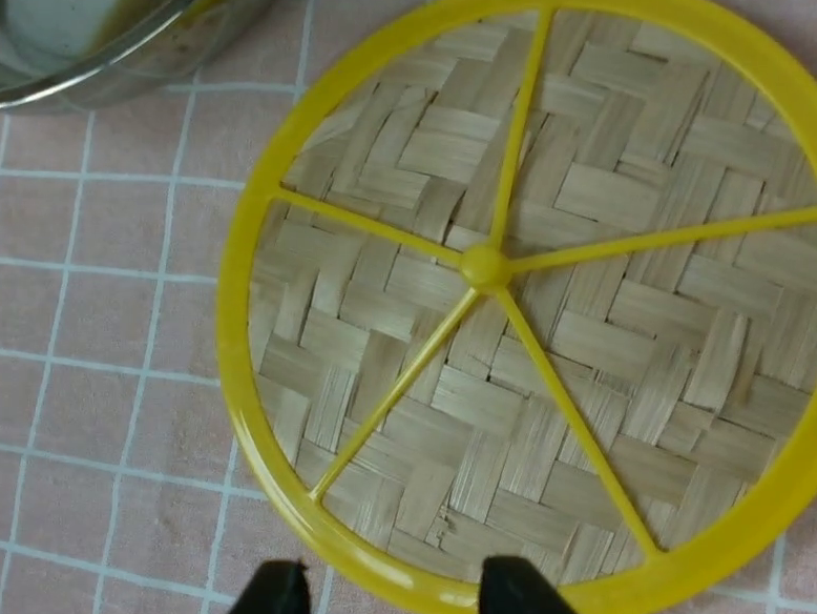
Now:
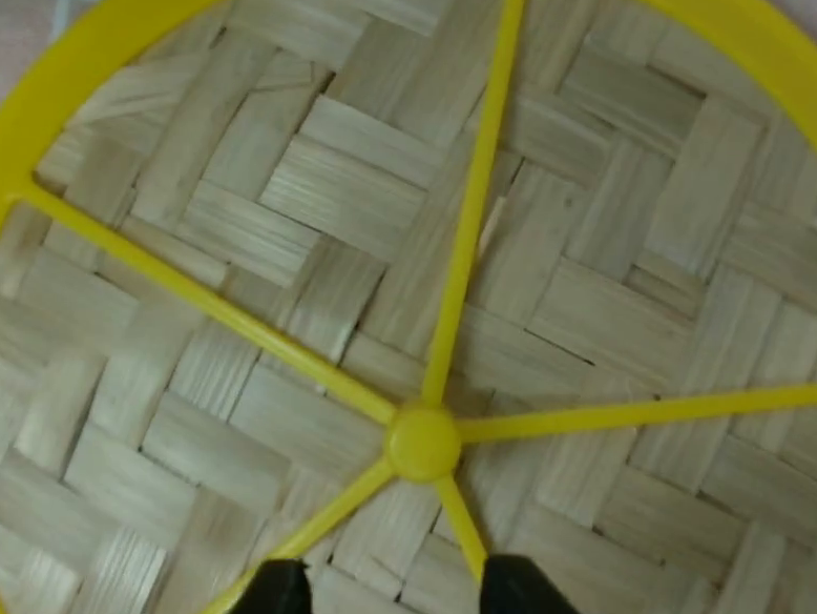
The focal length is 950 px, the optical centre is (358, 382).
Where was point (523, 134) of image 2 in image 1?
[547, 100]
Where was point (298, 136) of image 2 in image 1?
[418, 128]
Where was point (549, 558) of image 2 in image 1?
[579, 344]
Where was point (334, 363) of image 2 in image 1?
[439, 243]
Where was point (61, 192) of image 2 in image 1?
[294, 188]
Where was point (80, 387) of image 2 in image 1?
[305, 290]
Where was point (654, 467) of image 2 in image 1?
[642, 277]
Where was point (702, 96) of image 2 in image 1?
[664, 61]
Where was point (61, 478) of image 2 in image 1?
[298, 344]
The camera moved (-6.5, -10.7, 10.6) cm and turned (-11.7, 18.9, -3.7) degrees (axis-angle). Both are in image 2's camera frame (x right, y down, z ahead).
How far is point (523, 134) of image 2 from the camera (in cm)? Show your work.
Match in image 1: (547, 100)
Lens distortion: small
Corrected for the turn = (547, 100) rotated by (11.7, -18.9, 3.7) degrees = (258, -120)
Disparity in x = 258 − 523 = -265 px
Pixels from centre = 258 − 358 = -100 px
Depth = (focal length × move right − pixels from centre × move ahead) / disparity = (950 × (-6.5) − (-100) × 10.6) / (-265) = (-6175 − (-1060)) / (-265) = -5115 / (-265) = 19.3 cm
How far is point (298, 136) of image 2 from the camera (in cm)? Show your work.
Match in image 1: (418, 128)
Lens distortion: small
Corrected for the turn = (418, 128) rotated by (11.7, -18.9, 3.7) degrees = (115, -115)
Disparity in y = -115 − 136 = -251 px
Pixels from centre = -115 − 382 = -497 px
Depth = (focal length × move down − pixels from centre × move ahead) / disparity = (950 × (-10.7) − (-497) × 10.6) / (-251) = (-10165 − (-5268.2)) / (-251) = -4896.8 / (-251) = 19.5 cm
